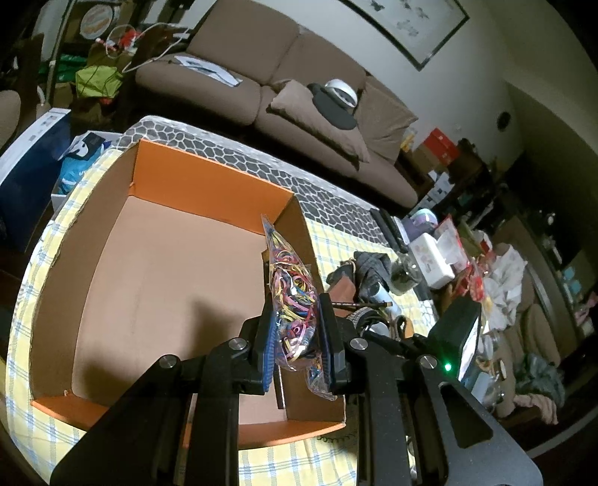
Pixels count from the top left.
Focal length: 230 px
The camera sees the open orange cardboard box near (209,187) at a depth of two hundred ninety-one millimetres.
Comparing the spot at pixel (369,70) and the spot at pixel (318,61), the more distant object is the spot at pixel (369,70).
The estimated depth of the spot at pixel (409,144) from the camera is one thousand seven hundred ninety-three millimetres.
distance from the open orange cardboard box near (209,187) to the spot at pixel (238,148) is roughly two hundred sixty-six millimetres
The spot at pixel (284,407) has a depth from the camera of two hundred twelve millimetres.
In this photo, of the spot at pixel (105,169) and the spot at pixel (433,165), the more distant one is the spot at pixel (433,165).
